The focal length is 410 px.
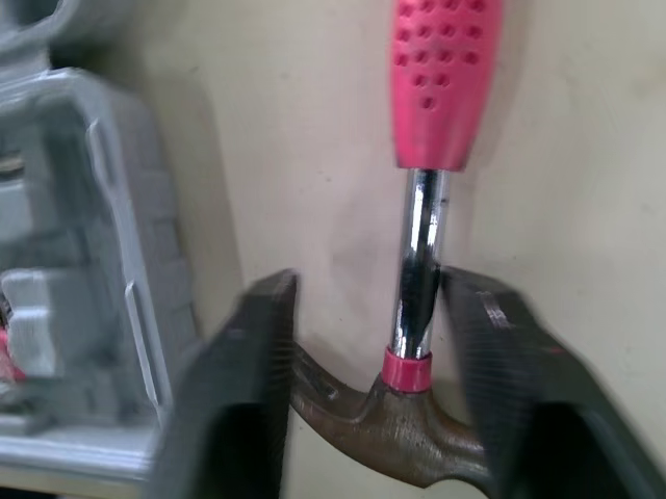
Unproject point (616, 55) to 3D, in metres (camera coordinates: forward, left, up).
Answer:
(0.084, -0.059, 0.041)

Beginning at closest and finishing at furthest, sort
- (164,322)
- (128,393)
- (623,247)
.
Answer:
(623,247)
(164,322)
(128,393)

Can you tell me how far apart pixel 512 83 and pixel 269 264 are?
2.99 inches

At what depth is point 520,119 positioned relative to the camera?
92 millimetres

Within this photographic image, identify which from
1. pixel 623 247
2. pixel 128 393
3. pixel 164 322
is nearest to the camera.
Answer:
pixel 623 247

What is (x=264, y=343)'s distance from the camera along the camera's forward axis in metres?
0.064

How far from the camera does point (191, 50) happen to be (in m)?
0.108

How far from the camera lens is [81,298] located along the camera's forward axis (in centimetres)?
12.6

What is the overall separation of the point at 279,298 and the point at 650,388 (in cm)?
9.0

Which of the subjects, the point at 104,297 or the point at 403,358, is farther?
the point at 104,297

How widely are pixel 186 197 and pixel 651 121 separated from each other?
0.115 m

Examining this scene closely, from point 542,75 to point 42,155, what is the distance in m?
0.130

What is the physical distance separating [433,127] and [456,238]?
0.030 m

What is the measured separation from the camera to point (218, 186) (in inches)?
4.49

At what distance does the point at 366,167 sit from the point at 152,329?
71 millimetres

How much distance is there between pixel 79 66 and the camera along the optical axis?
0.379ft

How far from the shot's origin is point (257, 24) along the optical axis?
10.2 centimetres

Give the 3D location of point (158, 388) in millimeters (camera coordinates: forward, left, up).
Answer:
(112, 48, -38)

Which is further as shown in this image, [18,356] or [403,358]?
[18,356]

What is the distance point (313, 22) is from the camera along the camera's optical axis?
0.098 m

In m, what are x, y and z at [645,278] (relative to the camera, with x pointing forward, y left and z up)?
(0.091, -0.070, -0.006)

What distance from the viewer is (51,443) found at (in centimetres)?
13.5

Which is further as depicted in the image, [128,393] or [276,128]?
[128,393]
